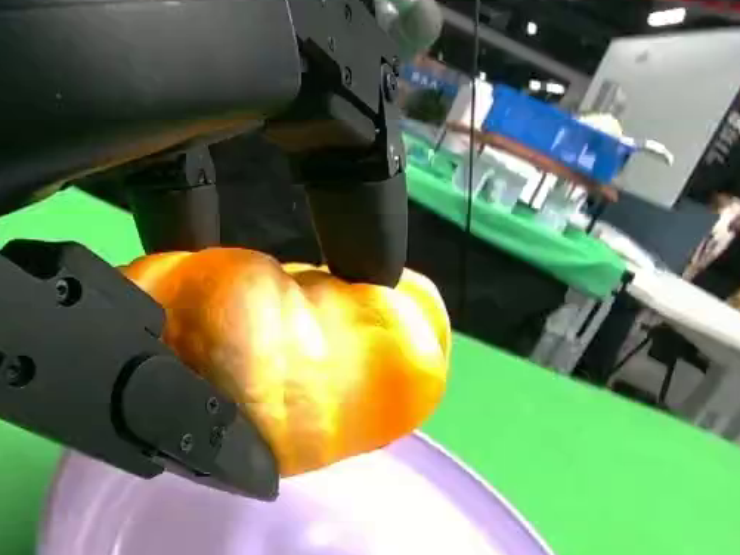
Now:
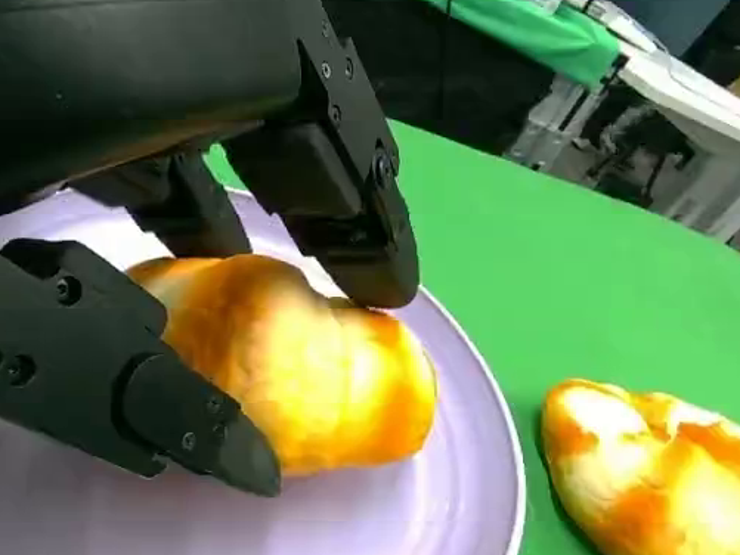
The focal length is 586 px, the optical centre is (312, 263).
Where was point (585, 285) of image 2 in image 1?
[637, 494]
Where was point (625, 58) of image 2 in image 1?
[631, 274]
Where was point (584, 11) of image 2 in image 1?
[587, 233]
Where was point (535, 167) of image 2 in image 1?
[556, 371]
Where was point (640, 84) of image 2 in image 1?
[647, 298]
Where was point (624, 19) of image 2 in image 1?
[625, 242]
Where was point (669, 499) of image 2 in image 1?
out of view
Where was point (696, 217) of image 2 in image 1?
[721, 431]
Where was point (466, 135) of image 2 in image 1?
[486, 340]
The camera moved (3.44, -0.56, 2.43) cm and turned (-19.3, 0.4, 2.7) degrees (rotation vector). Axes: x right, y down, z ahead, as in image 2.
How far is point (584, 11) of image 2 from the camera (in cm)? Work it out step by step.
In image 1: (587, 233)
Lens distortion: small
Without the rotation = (587, 233) rotated by (19.3, -0.4, -2.7) degrees = (598, 10)
Parallax in x = 598 − 584 = 14 px
Pixels from centre = 598 − 312 = 286 px
Depth = (focal length × move right − pixels from centre × move ahead) / parallax = (586 × 3.44 − 286 × 2.43) / 14 = (2015.84 − 694.98) / 14 = 1320.86 / 14 = 94.3 cm
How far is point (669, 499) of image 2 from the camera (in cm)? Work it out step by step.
In image 1: out of view, so can't triangulate
Estimated depth ≈ 19.4 cm
